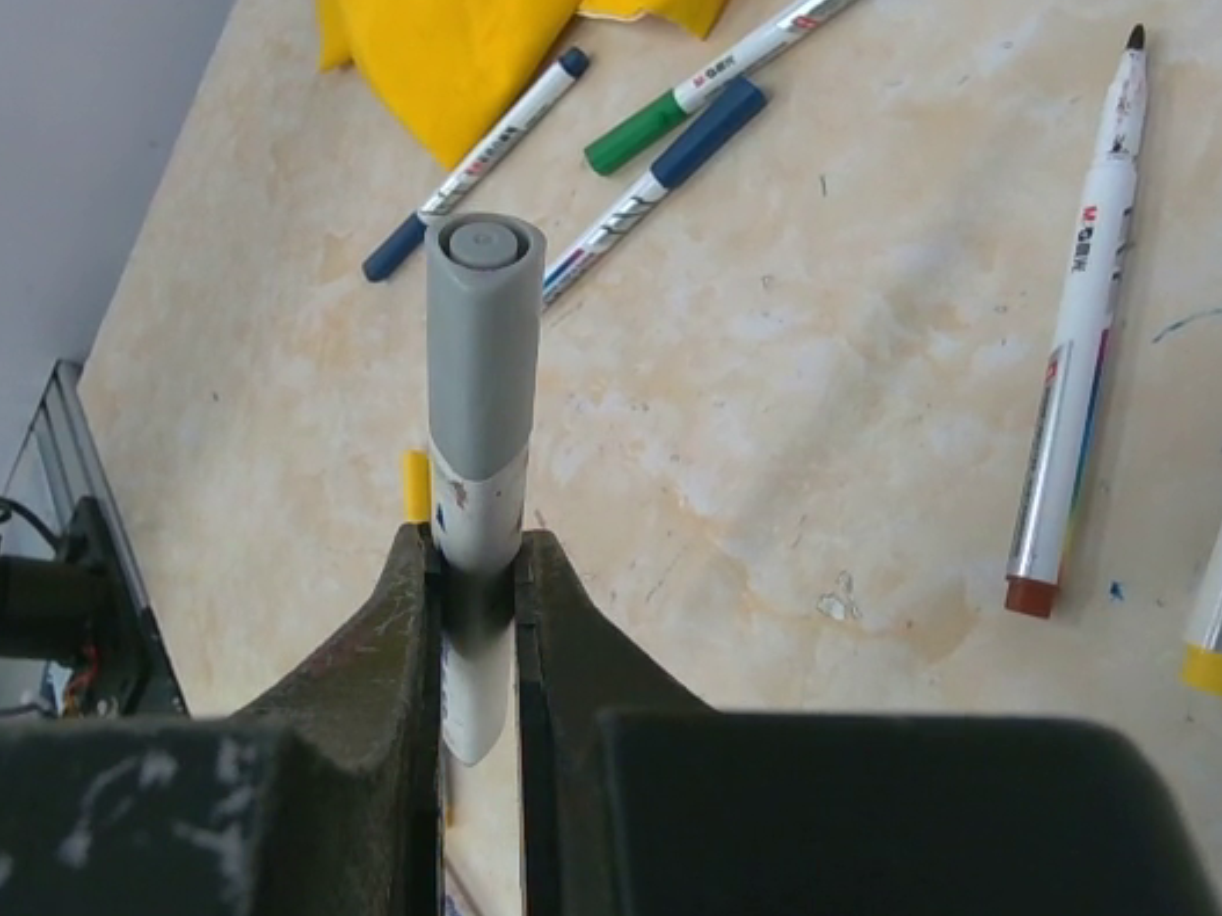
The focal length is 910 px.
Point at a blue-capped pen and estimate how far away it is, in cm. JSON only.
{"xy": [569, 66], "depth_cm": 35.0}
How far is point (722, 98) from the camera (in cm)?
28.5
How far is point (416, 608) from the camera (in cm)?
10.5
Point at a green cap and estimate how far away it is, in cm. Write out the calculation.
Position in the image: (662, 117)
Opposite edges: (592, 164), (678, 104)
Span in the image = √((678 − 592)² + (164 − 104)²) = 105 px
True span ≈ 3.6 cm
Depth = focal length × true span ÷ span in the image = 910 × 3.6 ÷ 105 = 31.2 cm
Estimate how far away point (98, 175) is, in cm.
74.7
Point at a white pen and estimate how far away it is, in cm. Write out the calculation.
Position in the image: (1093, 272)
Opposite edges: (1029, 613), (1142, 25)
Span in the image = √((1142 − 1029)² + (613 − 25)²) = 599 px
True span ≈ 13.5 cm
Depth = focal length × true span ÷ span in the image = 910 × 13.5 ÷ 599 = 20.5 cm
